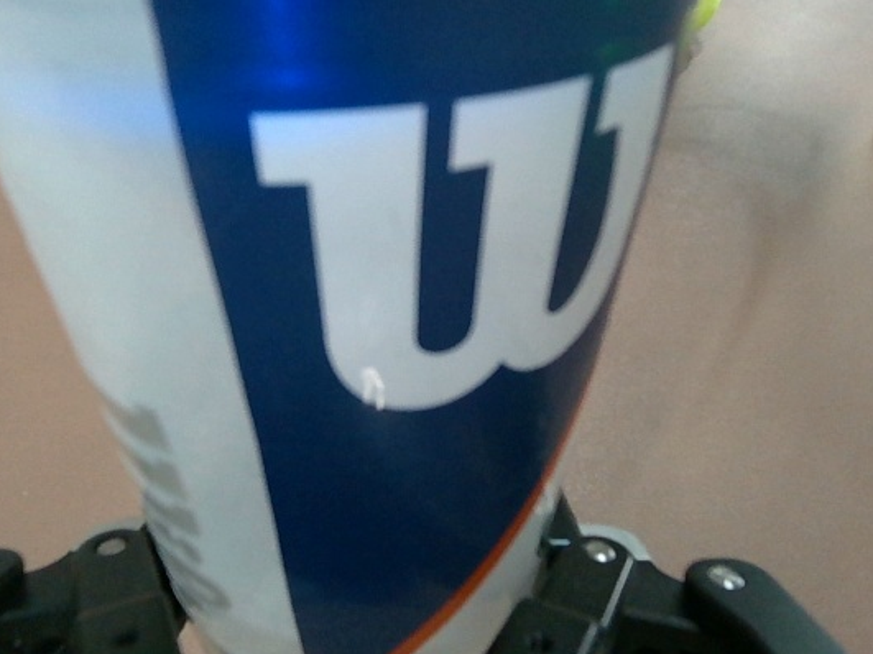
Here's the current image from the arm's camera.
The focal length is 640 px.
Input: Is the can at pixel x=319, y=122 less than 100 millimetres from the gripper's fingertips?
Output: no
